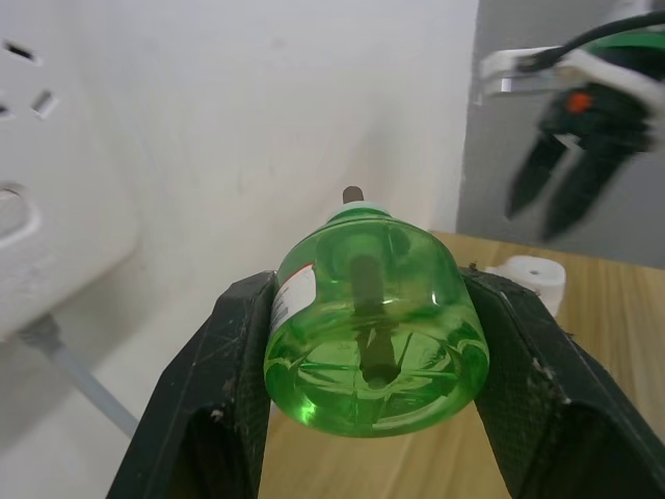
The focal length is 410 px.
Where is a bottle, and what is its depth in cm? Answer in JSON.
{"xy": [377, 348], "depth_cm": 7.2}
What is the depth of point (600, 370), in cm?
6.3
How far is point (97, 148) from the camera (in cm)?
12.2
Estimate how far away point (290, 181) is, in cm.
27.8
